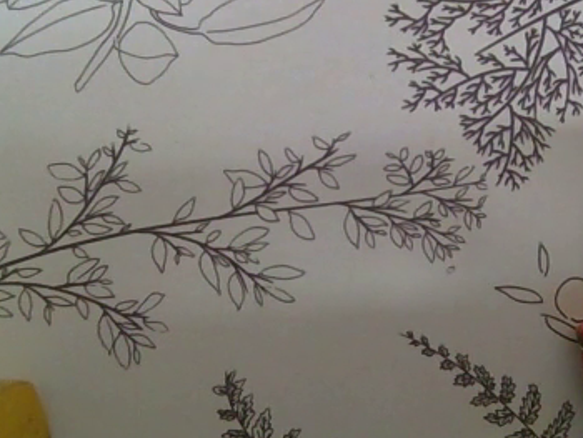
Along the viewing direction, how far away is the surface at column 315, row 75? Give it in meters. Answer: 0.10 m
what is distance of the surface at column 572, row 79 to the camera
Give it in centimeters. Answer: 10 cm
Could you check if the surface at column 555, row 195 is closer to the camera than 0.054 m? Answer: Nope
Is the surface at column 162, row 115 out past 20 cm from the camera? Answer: Nope
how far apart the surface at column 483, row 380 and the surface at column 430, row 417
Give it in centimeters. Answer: 1 cm
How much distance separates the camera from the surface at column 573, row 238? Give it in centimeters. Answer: 10 cm
